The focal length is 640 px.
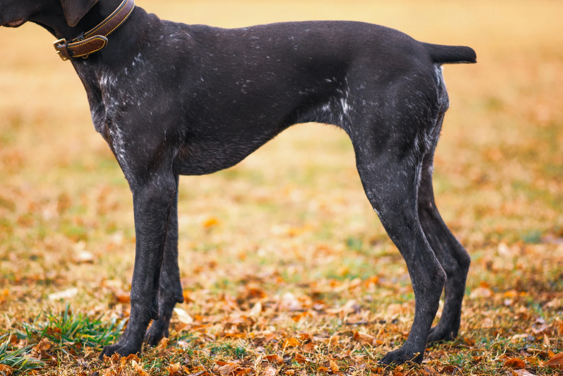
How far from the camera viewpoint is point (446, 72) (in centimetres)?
1436

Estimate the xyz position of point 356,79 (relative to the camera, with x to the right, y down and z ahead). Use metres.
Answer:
(0.44, -0.63, 3.75)

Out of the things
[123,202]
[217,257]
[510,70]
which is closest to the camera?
[217,257]

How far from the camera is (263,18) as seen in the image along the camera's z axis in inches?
728

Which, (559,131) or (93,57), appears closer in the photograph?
(93,57)

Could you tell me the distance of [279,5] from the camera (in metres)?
20.6

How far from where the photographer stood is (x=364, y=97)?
3.73 metres

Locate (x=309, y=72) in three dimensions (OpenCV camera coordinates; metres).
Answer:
(0.17, -0.69, 3.82)

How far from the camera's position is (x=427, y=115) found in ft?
12.5

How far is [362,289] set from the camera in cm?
536

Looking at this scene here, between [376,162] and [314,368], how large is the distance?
1.30 m

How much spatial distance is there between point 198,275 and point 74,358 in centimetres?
184

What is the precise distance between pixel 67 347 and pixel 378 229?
12.6 feet

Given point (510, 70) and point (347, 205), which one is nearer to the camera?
point (347, 205)

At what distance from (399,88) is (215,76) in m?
1.09

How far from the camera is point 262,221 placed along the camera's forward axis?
23.7ft

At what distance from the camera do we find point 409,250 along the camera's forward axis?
3.85 metres

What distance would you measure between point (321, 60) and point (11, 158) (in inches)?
267

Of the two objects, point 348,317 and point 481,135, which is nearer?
point 348,317

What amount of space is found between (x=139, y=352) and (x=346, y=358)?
130 cm

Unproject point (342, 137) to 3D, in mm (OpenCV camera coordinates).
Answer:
(1070, -893, 11239)

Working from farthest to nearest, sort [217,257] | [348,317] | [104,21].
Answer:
[217,257], [348,317], [104,21]

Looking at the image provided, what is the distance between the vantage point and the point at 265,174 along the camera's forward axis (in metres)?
8.99
